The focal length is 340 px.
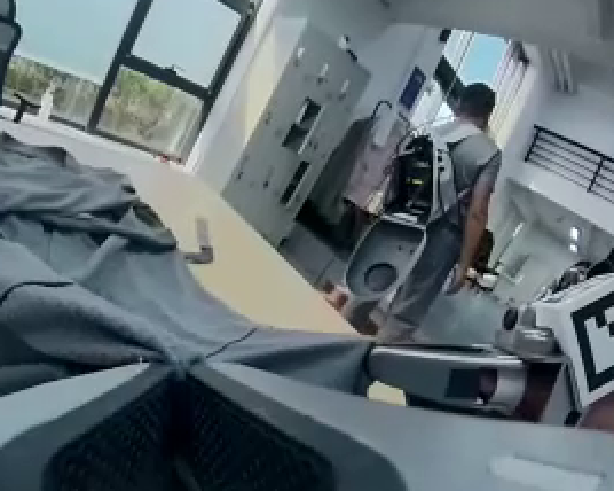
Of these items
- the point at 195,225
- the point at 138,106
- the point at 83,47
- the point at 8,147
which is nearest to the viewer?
the point at 8,147

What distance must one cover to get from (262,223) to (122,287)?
2.45m

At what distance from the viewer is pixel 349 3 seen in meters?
2.77

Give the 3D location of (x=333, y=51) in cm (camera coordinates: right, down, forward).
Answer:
(26.7, -139.3, 239.4)

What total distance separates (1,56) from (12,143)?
1.44 metres

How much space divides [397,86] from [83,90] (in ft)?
10.49

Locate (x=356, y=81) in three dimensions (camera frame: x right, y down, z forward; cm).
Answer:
(45.4, -128.6, 270.6)

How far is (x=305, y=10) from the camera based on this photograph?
2.52 meters

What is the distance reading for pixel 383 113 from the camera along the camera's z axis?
343.7 cm

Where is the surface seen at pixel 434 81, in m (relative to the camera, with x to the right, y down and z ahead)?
(1.804, -2.086, 4.512)

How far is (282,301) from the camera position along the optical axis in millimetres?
710

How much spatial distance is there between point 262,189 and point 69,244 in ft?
7.46

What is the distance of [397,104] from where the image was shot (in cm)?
386.4

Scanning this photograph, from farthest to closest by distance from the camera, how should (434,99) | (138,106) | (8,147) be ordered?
1. (434,99)
2. (138,106)
3. (8,147)

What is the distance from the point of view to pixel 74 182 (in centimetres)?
54.1

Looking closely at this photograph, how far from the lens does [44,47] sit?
1644 millimetres

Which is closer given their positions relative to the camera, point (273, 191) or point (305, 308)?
point (305, 308)

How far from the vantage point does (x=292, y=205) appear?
292.6cm

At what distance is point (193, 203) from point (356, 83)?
2262 mm

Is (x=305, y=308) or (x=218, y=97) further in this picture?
(x=218, y=97)

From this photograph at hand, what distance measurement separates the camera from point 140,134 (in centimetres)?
249.3

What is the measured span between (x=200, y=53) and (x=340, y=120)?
1.27 meters

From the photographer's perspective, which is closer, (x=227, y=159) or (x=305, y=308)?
(x=305, y=308)
